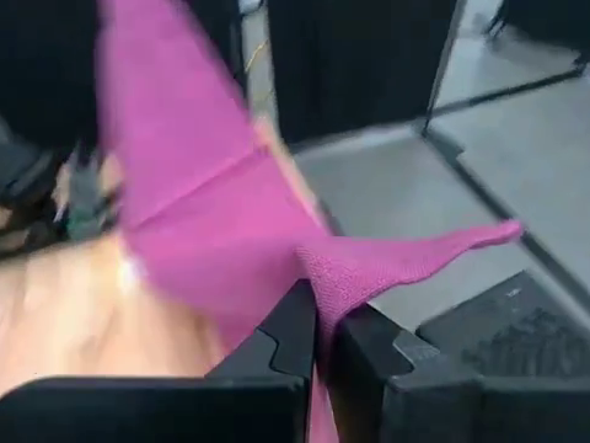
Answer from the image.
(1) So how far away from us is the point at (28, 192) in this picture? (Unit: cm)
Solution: 51.1 centimetres.
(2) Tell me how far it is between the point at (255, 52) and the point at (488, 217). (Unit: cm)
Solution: 107.8 centimetres.
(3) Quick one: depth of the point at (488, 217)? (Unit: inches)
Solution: 62.5 inches.
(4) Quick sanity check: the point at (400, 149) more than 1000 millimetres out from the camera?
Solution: Yes.
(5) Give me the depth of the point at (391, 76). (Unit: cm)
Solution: 164.7 centimetres.
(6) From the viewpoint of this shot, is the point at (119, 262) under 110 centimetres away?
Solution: Yes.
